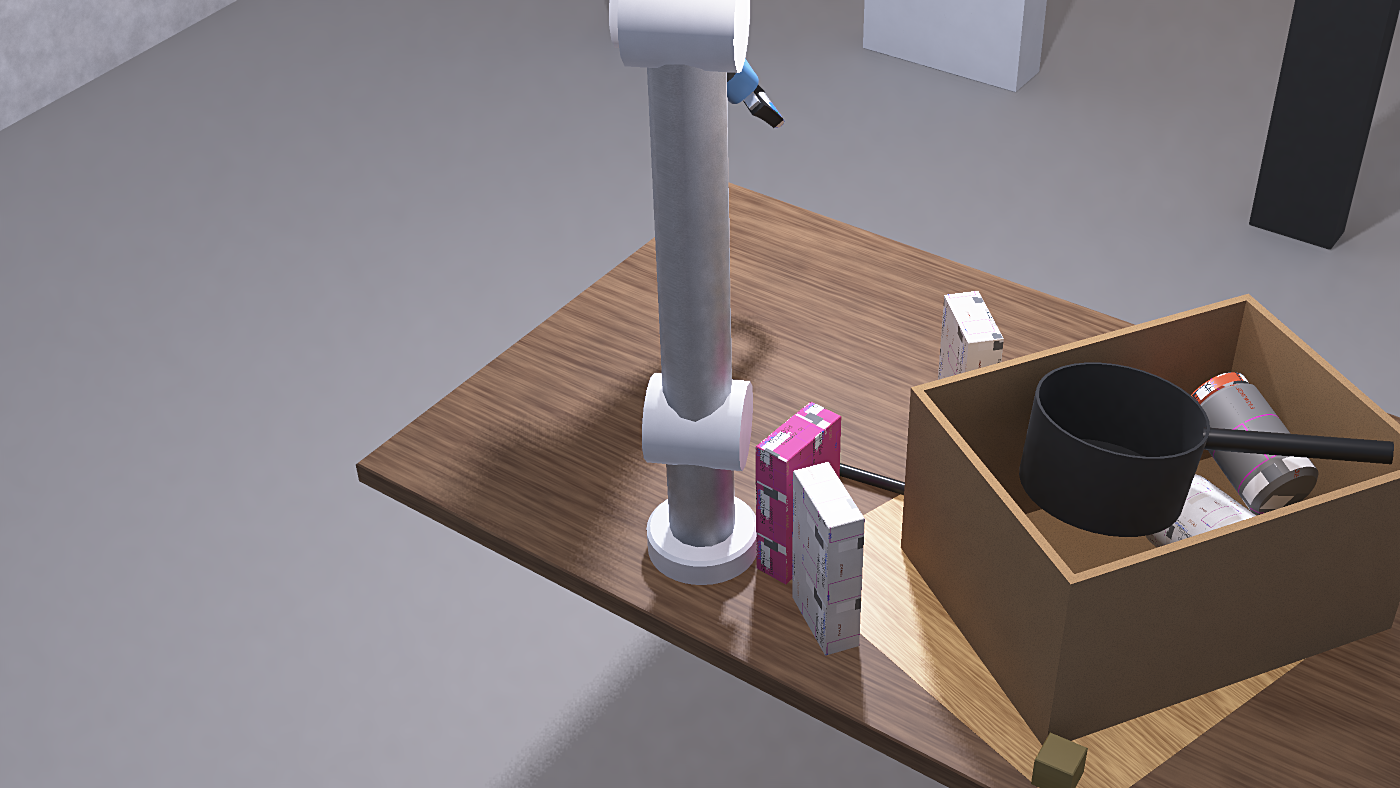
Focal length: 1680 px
**Question:** Could you estimate how far the spot at column 611, row 144 is from the camera?
**Answer:** Approximately 4.14 metres.

**Question:** Distance from camera: which is greater, the box at column 827, row 557 or the spot at column 688, row 659?
**Answer:** The spot at column 688, row 659 is the more distant one.

**Question:** Please tell me the depth of the jar at column 1252, row 470 as seen from the camera.
**Answer:** About 1.63 metres.

**Question:** What depth would a depth sensor at the camera report for the cube at column 1059, row 763?
**Answer:** The cube at column 1059, row 763 sits about 1.52 metres away.

**Question:** Checking: how far is the spot at column 1168, row 595 from my camera right now?
**Answer:** The depth is 1.51 metres.

**Question:** Distance from camera to the spot at column 1087, row 641: does it exceed 3 metres? Return a boolean.
**Answer:** False

**Question:** Tell me how far into the scene the spot at column 1311, row 385 sits, measured from the camera.
**Answer:** 1.70 metres, roughly.

